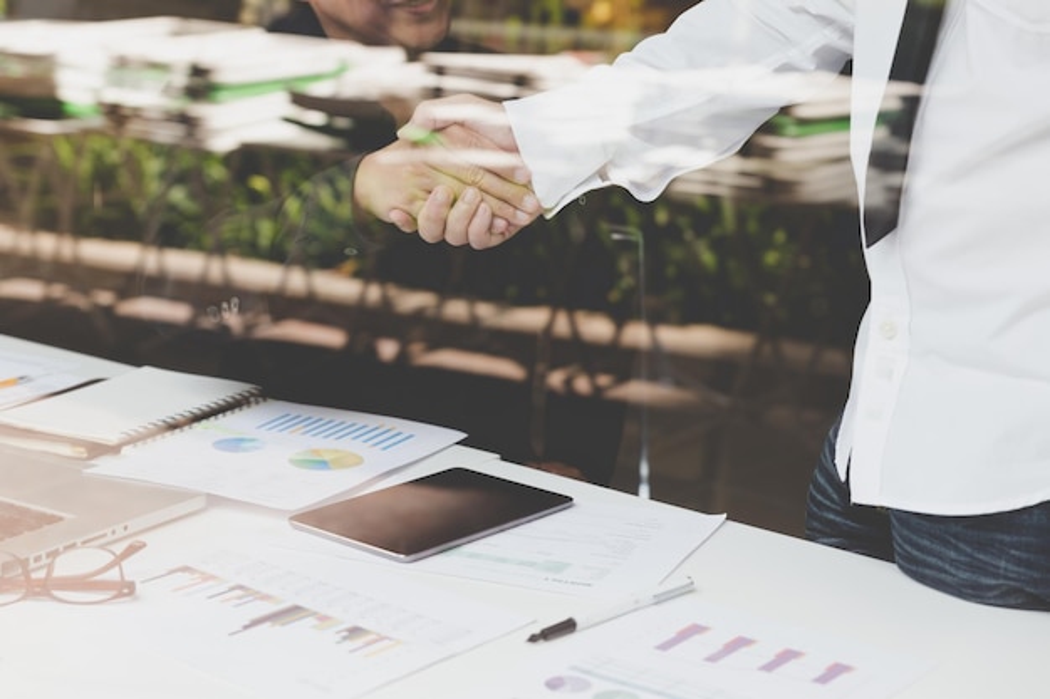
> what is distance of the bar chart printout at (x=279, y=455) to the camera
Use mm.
Its depth is about 1750 millimetres.
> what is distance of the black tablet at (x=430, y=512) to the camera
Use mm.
Its depth is about 1624 millimetres.
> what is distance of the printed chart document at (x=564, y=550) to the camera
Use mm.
Its depth is about 1570 millimetres.
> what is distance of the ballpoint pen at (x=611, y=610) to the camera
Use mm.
Its depth is about 1455 millimetres.
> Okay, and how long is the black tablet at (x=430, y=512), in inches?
It comes to about 8.4 inches.
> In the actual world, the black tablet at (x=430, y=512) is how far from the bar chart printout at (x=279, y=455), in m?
It comes to 0.185 metres.
